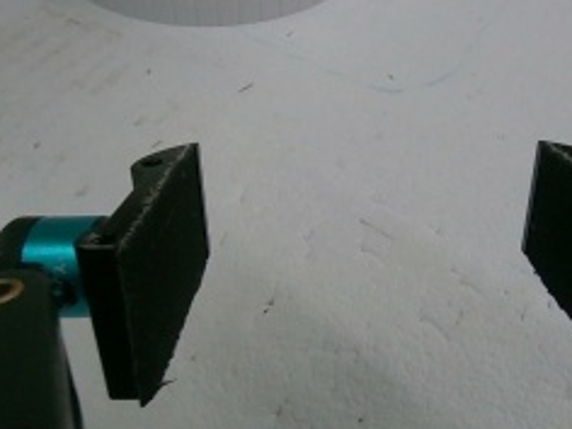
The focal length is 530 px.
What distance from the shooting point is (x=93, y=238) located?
0.251 ft

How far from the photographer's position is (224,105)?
0.21m

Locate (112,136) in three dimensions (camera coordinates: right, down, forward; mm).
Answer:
(-65, -29, 204)

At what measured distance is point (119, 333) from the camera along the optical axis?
0.08 m

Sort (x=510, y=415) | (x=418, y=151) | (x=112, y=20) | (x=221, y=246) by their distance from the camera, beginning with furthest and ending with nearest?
(x=112, y=20) > (x=418, y=151) > (x=221, y=246) > (x=510, y=415)

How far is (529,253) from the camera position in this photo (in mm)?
111

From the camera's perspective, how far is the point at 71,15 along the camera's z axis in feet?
0.83

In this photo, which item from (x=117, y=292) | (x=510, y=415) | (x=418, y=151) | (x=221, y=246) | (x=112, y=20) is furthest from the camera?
(x=112, y=20)

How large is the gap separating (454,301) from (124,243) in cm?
11.4

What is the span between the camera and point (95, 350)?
15.0cm

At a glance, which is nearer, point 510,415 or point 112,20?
point 510,415

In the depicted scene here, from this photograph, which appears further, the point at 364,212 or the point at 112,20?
the point at 112,20

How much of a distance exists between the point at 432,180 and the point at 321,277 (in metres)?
0.06

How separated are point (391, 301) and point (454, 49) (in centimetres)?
13.5

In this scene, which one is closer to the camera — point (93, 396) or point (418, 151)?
point (93, 396)

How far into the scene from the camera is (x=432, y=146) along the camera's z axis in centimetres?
19.9

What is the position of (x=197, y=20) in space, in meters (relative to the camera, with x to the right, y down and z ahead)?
(-0.041, -0.090, 0.247)

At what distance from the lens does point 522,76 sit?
224 mm

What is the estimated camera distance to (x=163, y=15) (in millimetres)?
248

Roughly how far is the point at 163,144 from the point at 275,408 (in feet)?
0.35

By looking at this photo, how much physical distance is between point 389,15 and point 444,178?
106 millimetres

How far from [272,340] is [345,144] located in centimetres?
8.3

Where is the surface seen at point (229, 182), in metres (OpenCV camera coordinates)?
(-0.020, -0.011, 0.190)
